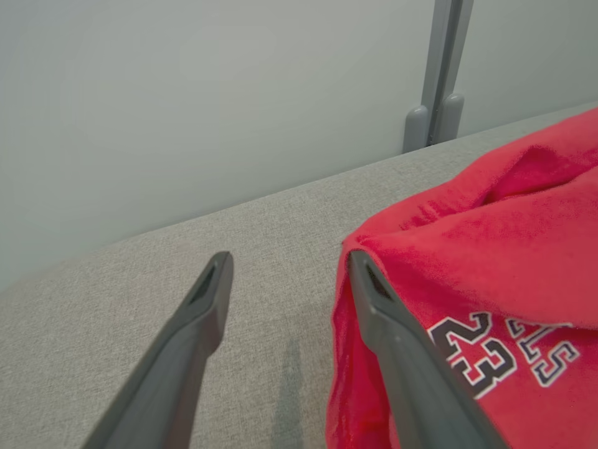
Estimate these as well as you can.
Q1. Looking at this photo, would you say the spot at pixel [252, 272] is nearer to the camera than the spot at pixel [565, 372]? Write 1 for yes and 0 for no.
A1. 0

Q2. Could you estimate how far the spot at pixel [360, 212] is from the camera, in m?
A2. 0.245 metres

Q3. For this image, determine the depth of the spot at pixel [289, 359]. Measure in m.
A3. 0.174 metres

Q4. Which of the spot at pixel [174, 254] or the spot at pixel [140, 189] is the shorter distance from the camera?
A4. The spot at pixel [174, 254]

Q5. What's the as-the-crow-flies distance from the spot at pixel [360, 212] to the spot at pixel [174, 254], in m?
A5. 0.159 metres

